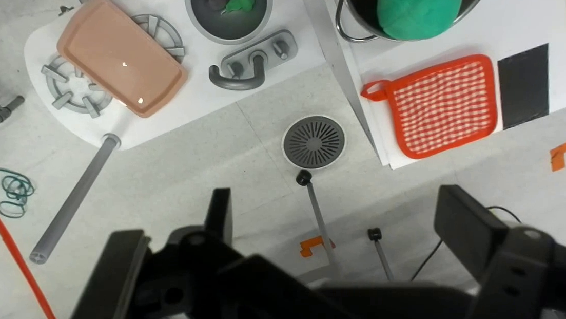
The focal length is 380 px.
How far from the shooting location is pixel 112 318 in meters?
0.078

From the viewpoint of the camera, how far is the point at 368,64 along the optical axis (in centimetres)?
38.7

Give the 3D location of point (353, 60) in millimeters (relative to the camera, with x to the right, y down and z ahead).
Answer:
(70, -99, 383)

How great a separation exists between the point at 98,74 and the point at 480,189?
4.627 ft

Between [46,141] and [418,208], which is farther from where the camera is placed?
[418,208]

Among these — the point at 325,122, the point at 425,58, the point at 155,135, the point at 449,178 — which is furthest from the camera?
the point at 449,178

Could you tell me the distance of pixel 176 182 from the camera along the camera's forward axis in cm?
143.2

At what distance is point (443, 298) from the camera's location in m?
0.088

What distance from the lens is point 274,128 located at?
1325 mm

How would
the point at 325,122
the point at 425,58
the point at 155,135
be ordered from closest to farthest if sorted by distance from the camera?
the point at 425,58
the point at 155,135
the point at 325,122

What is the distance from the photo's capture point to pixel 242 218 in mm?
1541

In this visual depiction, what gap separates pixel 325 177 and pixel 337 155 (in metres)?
0.115

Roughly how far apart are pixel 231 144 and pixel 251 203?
27.7cm

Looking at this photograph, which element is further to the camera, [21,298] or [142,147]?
[21,298]

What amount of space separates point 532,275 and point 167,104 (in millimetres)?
778

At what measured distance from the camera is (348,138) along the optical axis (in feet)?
4.454

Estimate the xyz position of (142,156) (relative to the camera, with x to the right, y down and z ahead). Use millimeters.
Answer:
(-520, -10, 1370)

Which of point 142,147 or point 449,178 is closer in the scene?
point 142,147

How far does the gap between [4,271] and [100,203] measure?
2.037ft

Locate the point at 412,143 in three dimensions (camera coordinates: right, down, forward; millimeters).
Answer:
(146, -18, 431)

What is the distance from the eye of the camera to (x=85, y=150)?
1.340 metres

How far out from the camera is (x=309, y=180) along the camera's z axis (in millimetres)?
1389

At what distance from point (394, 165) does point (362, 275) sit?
4.653ft
